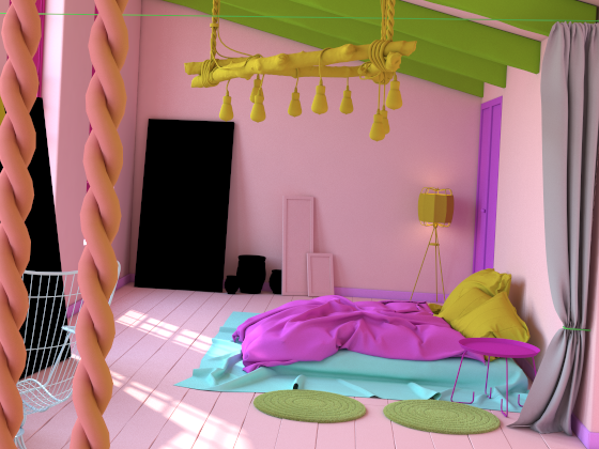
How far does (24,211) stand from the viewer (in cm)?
34

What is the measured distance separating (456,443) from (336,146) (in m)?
6.52

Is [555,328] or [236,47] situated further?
[236,47]

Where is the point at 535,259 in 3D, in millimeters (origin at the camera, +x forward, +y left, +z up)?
(8433, -2035, -293)

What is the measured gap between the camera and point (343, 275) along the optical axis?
12501 mm

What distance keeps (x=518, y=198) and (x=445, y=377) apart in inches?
91.0

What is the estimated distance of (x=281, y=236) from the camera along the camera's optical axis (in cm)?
1250

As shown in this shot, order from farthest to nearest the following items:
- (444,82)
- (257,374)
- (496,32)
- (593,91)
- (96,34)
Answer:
(444,82), (496,32), (257,374), (593,91), (96,34)

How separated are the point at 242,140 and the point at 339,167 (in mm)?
1323

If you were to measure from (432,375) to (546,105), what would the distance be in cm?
254

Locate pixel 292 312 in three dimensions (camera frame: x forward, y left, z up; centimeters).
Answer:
(881, 7, -81)

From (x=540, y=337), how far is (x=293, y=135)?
5219mm

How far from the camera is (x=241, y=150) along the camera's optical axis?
12.5m

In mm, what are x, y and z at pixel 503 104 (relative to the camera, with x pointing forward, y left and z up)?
(10514, -2224, 1323)

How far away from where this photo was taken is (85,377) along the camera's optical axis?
1.08ft

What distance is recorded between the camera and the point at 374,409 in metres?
7.04

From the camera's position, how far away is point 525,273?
29.0 ft

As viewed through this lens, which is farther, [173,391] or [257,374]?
[257,374]

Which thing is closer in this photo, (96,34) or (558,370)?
(96,34)

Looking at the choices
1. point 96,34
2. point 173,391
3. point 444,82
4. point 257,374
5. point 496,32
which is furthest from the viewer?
point 444,82

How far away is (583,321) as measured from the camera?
21.2 feet

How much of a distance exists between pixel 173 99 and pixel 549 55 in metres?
6.93

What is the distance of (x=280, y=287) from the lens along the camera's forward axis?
40.3 ft
